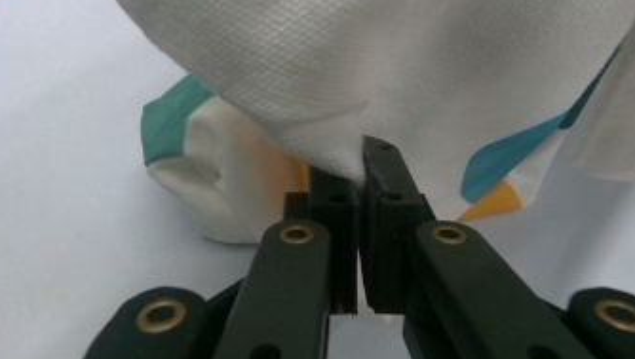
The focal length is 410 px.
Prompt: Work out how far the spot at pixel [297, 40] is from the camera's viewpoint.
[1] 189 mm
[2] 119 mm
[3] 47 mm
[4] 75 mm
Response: 4

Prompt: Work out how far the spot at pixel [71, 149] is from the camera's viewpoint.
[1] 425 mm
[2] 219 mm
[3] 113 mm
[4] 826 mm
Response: 2

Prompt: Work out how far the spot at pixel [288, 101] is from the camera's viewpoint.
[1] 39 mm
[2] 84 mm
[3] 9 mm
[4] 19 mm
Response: 2

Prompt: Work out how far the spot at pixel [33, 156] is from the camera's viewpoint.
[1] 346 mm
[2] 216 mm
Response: 2

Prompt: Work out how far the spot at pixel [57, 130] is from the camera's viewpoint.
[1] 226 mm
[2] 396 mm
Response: 1

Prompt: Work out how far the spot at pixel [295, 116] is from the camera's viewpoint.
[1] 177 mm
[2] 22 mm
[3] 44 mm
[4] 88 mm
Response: 4

